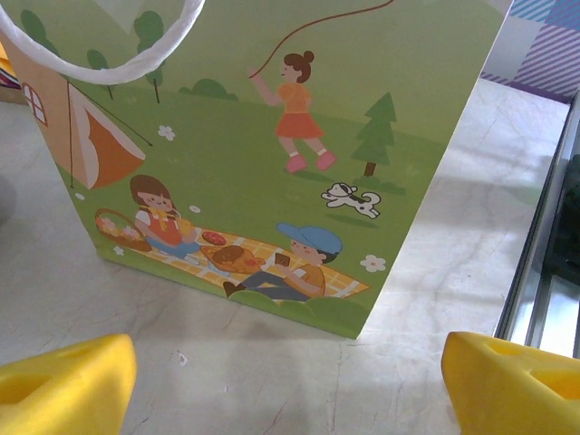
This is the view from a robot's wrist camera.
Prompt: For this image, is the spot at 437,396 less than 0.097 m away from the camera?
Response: nope

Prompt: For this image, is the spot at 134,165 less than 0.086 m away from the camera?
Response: nope

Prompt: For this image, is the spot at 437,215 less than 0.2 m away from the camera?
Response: nope

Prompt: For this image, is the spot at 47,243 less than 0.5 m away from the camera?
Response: yep

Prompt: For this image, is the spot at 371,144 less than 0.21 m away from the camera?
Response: yep

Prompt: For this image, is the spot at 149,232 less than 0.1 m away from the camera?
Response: nope

